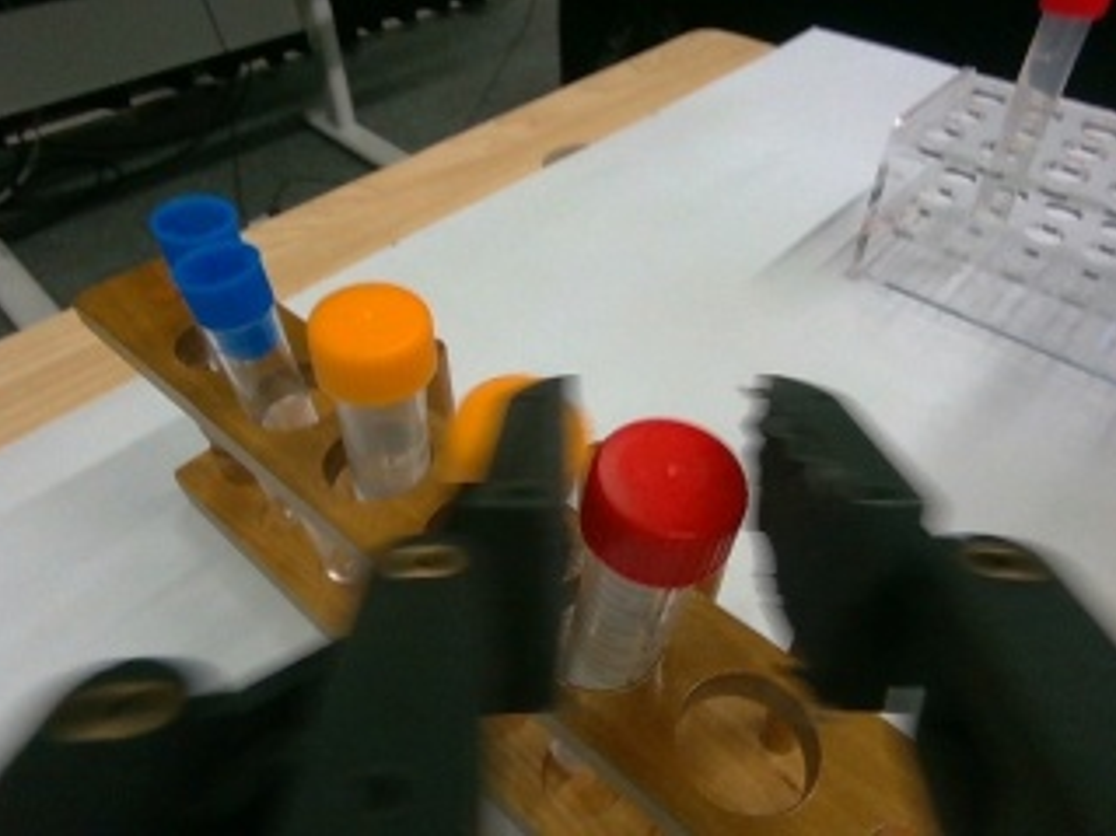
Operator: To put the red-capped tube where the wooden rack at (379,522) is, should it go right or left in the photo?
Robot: left
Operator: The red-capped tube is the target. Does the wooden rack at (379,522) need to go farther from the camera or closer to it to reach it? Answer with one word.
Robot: closer
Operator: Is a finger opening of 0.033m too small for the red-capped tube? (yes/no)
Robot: No
